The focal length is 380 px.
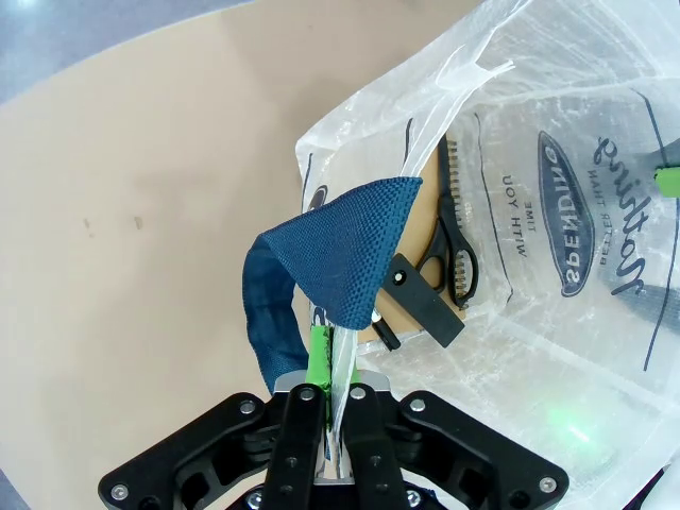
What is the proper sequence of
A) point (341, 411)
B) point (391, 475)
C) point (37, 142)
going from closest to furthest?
point (391, 475), point (341, 411), point (37, 142)

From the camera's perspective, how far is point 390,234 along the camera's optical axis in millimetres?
102

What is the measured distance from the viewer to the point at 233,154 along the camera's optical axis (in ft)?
1.067

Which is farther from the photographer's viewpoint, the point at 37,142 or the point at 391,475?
the point at 37,142

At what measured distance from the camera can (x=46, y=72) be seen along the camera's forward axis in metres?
0.272

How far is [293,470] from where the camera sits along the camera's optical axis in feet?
0.262

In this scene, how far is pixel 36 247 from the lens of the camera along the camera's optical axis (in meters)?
0.283

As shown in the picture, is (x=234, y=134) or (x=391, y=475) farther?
(x=234, y=134)

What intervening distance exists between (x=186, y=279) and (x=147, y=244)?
0.160ft

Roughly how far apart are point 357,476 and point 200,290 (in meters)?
0.289

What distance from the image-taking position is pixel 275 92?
0.328m

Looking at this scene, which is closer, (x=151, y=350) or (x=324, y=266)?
(x=324, y=266)

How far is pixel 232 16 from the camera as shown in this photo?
30.6 centimetres

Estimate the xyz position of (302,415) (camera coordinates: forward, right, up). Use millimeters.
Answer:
(101, -13, -39)

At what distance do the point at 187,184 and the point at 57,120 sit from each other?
0.158 meters

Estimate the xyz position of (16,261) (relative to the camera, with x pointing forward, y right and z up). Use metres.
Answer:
(0.278, -0.326, 0.012)

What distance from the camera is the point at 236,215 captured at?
333 mm

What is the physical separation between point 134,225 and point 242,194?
0.342 feet

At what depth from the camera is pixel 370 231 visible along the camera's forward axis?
10.3cm

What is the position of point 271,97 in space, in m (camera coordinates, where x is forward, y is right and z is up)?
(0.327, -0.071, 0.165)

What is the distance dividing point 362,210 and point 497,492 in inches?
3.20

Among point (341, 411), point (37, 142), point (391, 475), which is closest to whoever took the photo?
point (391, 475)

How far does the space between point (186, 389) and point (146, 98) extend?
0.913 feet
